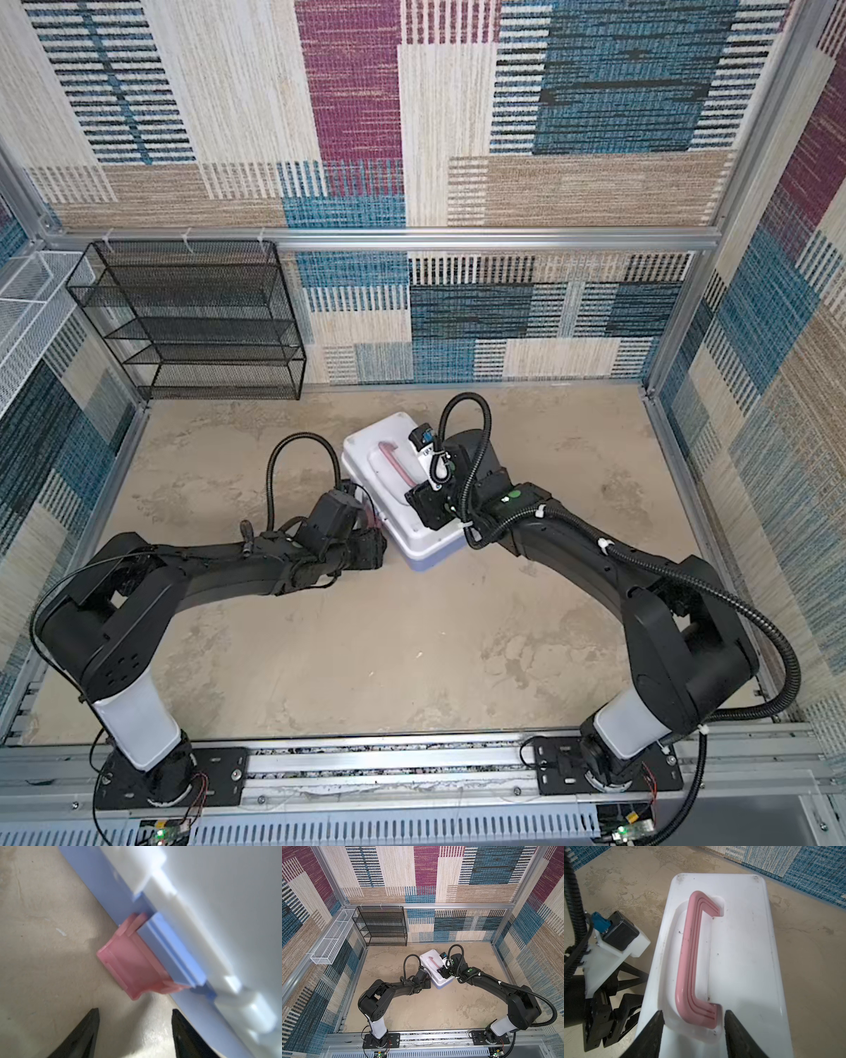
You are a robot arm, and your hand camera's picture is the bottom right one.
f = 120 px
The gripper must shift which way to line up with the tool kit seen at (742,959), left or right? I'd say right.
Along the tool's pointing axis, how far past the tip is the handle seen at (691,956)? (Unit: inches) About 1.5 in along the axis.
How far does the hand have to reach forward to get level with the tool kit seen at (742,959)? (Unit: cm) 4.7 cm in the pointing direction.
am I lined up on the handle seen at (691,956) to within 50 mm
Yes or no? yes
